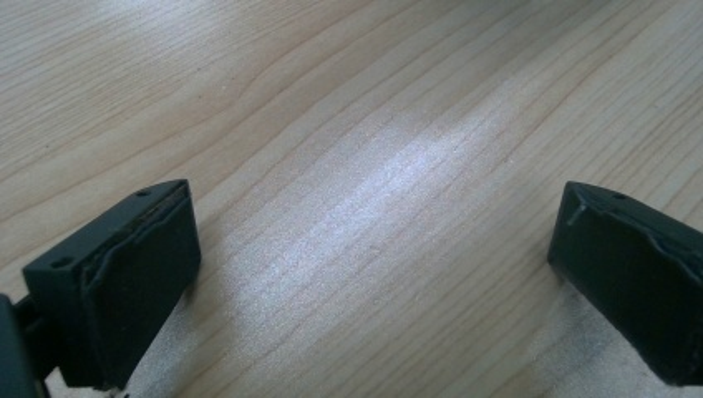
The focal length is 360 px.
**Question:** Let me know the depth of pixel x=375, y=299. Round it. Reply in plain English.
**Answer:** That's 9cm.

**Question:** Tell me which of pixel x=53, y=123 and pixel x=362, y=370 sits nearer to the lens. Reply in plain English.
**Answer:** It's pixel x=362, y=370.

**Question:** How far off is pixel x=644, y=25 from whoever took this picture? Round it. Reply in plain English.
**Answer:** It's about 13cm away.

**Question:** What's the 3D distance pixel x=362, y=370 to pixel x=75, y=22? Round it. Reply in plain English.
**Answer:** roughly 15cm

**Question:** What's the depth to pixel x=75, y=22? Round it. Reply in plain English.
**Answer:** Looks like 13cm.

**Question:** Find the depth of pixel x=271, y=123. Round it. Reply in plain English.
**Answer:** Roughly 11cm.

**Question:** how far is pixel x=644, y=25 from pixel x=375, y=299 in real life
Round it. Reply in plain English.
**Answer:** About 14cm apart.

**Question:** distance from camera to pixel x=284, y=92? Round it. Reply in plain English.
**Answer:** It's roughly 12cm from the lens.

